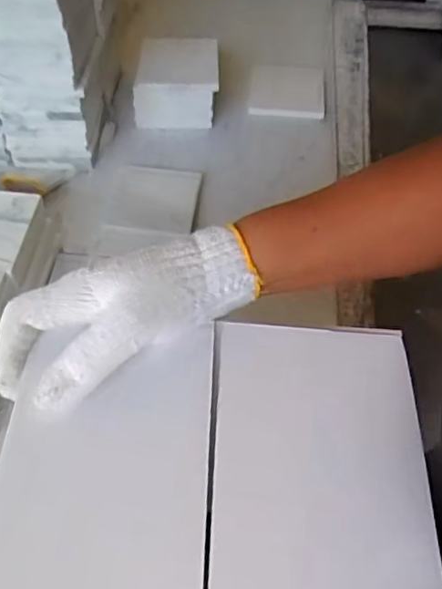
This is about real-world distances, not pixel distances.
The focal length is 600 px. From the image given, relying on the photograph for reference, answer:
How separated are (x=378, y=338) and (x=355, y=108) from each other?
1.813 feet

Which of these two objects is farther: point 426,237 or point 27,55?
point 27,55

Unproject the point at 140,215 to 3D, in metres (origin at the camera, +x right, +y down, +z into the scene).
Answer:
(-0.091, -0.090, 0.663)

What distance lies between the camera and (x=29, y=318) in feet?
1.082

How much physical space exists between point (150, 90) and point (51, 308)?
1.504ft

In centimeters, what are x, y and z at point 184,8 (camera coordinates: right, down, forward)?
(-6.2, -48.6, 97.7)

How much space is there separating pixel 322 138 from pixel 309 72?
0.122 m

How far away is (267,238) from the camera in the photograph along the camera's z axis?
0.359 m

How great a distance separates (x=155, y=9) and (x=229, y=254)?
0.785 meters

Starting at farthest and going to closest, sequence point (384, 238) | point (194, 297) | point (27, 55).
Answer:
point (27, 55), point (384, 238), point (194, 297)

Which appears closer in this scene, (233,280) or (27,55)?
(233,280)

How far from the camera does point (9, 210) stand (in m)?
0.585

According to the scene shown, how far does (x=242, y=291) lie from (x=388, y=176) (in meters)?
0.115

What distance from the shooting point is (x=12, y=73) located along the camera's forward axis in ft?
1.991

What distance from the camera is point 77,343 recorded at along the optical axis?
0.316m

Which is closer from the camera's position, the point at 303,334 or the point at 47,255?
the point at 303,334

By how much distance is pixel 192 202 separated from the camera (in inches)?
27.15

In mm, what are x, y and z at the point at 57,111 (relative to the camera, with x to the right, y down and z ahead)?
(-183, -205, 644)

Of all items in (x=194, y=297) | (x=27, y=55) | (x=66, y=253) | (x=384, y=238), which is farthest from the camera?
(x=66, y=253)

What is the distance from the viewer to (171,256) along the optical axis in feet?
1.088

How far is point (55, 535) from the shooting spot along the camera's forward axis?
315 mm

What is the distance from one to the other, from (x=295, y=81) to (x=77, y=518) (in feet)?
2.204

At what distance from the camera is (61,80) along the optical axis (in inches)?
24.04
